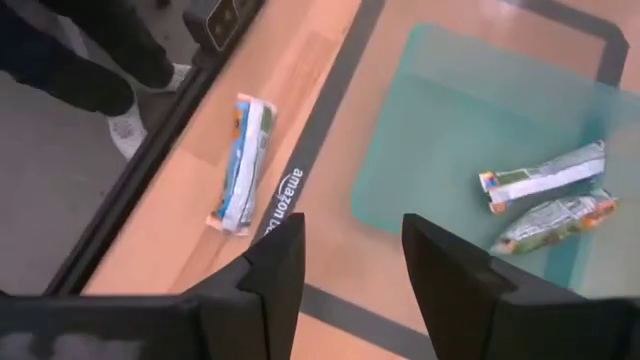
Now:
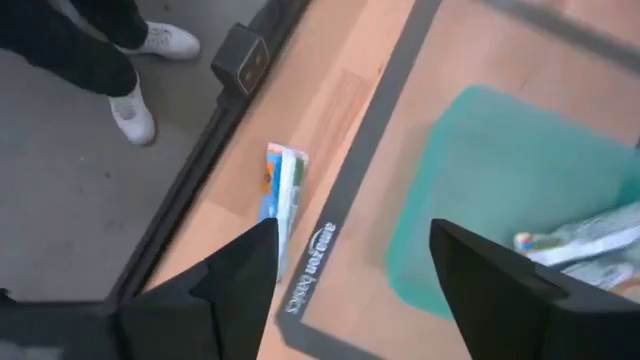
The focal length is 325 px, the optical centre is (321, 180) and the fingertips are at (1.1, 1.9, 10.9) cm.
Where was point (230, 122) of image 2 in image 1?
[204, 80]
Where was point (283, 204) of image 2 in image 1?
[250, 146]
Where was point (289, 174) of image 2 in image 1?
[257, 120]
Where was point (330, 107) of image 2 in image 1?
[298, 64]
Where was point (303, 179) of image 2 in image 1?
[271, 127]
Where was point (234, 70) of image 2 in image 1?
[203, 15]
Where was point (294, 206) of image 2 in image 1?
[261, 149]
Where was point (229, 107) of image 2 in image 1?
[202, 65]
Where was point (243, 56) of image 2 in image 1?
[212, 7]
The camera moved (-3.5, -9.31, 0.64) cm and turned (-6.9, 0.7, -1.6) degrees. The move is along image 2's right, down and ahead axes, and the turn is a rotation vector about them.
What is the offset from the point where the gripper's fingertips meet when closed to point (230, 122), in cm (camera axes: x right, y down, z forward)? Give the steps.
Match in image 1: (204, 80)
Lens distortion: small
Without the rotation = (204, 80) rotated by (6.9, -0.7, 1.6) degrees = (197, 31)
Shift in y = 31 - 122 = -91 px
Pixels from centre = 31 - 180 = -149 px
Depth = (focal length × move down - pixels from centre × move ahead) / shift = (325 × (-9.31) - (-149) × 0.64) / (-91) = (-3025.75 - (-95.36)) / (-91) = -2930.39 / (-91) = 32.2 cm
Right of the camera = (x - centre x) × depth / focal length = (230 - 321) × 32.2 / 325 = -9.0 cm
Down from the camera = (y - centre y) × depth / focal length = (122 - 180) × 32.2 / 325 = -5.7 cm
Offset = (right, down, depth) - fingertips = (-9.0, -5.7, 32.2) - (1.1, 1.9, 10.9) = (-10.1, -7.6, 21.3) cm
Between the fingers? no
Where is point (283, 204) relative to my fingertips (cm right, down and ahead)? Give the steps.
Match in image 1: (250, 146)
Lens distortion: small
Without the rotation = (250, 146) rotated by (6.9, -0.7, 1.6) degrees = (246, 103)
Shift in y = 103 - 204 = -101 px
Pixels from centre = 103 - 180 = -77 px
Depth = (focal length × move down - pixels from centre × move ahead) / shift = (325 × (-9.31) - (-77) × 0.64) / (-101) = (-3025.75 - (-49.28)) / (-101) = -2976.47 / (-101) = 29.5 cm
Right of the camera = (x - centre x) × depth / focal length = (283 - 321) × 29.5 / 325 = -3.4 cm
Down from the camera = (y - centre y) × depth / focal length = (204 - 180) × 29.5 / 325 = 2.2 cm
Offset = (right, down, depth) - fingertips = (-3.4, 2.2, 29.5) - (1.1, 1.9, 10.9) = (-4.5, 0.3, 18.6) cm
Between the fingers? no
